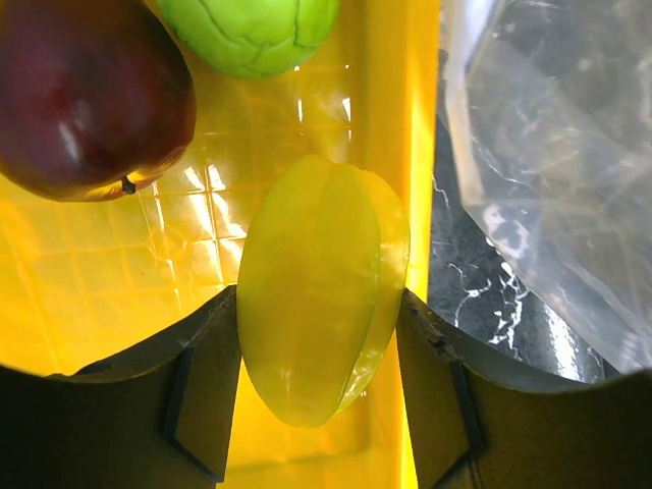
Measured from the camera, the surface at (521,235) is 10 in away.
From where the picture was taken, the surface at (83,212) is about 8 in away.
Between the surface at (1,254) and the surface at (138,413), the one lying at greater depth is the surface at (1,254).
